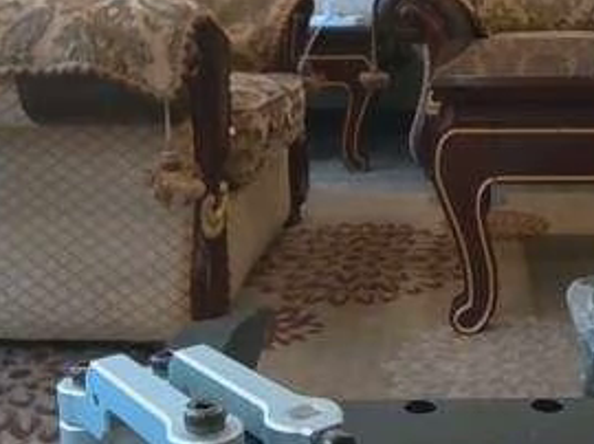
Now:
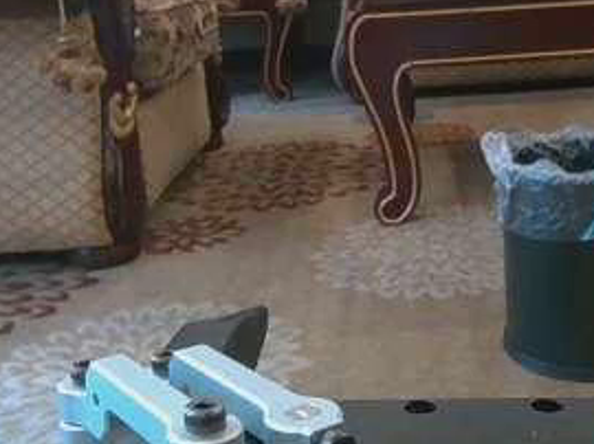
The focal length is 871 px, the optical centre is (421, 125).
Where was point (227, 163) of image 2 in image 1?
[305, 244]
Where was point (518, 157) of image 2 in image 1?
out of view
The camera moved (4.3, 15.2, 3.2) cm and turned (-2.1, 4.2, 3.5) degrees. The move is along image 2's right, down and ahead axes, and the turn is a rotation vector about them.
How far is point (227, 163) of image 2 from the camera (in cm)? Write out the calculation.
Same point in image 1: (305, 244)
Lens distortion: small
Without the rotation = (305, 244) rotated by (2.1, -4.2, -3.5) degrees = (247, 222)
Parallax in y = 222 - 163 = 59 px
Pixels from centre = 222 - 125 = 97 px
Depth = (focal length · move down - pixels from centre · move ahead) / parallax = (871 · 15.2 - 97 · 3.2) / 59 = (13239.2 - 310.4) / 59 = 12928.8 / 59 = 219.1 cm
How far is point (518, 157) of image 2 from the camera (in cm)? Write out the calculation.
Same point in image 1: out of view, so can't triangulate
Depth ≈ 118.7 cm
